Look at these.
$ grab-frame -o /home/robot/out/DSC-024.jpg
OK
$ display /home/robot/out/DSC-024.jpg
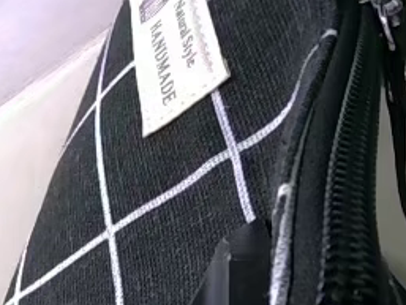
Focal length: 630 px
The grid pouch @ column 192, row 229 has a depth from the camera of 12.1 cm.
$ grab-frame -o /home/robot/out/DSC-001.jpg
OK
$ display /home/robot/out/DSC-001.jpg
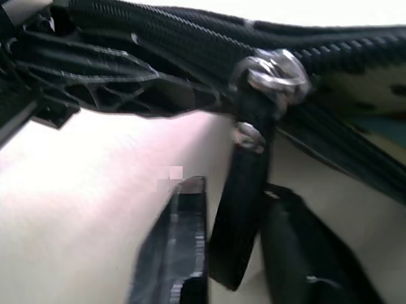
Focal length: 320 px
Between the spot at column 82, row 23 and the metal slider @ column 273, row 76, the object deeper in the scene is the spot at column 82, row 23.
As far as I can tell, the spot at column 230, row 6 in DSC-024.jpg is 14.7 cm from the camera.
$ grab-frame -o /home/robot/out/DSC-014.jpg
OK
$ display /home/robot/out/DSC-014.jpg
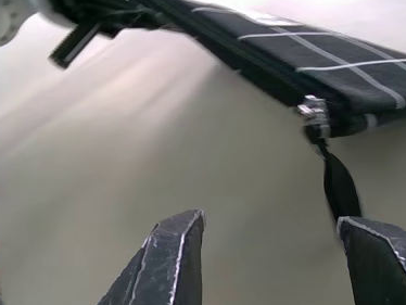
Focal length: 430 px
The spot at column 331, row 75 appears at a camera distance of 15.5 cm.
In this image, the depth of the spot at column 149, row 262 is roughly 7.1 cm.
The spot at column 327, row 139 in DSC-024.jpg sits 8.3 cm from the camera.
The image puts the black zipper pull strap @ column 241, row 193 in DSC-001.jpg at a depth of 7.5 cm.
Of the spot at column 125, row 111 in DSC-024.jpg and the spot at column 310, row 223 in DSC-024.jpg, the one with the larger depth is the spot at column 125, row 111 in DSC-024.jpg.
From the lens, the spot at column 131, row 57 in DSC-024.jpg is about 17.5 cm away.
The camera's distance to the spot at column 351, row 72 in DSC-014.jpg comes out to 16.5 cm.
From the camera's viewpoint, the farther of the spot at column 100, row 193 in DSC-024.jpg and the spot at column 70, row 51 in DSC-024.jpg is the spot at column 70, row 51 in DSC-024.jpg.
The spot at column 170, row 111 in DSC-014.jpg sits 30.8 cm from the camera.
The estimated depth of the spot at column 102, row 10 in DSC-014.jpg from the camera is 29.7 cm.
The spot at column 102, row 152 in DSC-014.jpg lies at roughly 31.3 cm from the camera.
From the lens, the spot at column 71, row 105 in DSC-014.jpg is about 37.7 cm away.
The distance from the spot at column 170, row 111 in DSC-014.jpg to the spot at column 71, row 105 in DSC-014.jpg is 11.3 cm.
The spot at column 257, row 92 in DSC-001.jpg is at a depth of 6.7 cm.
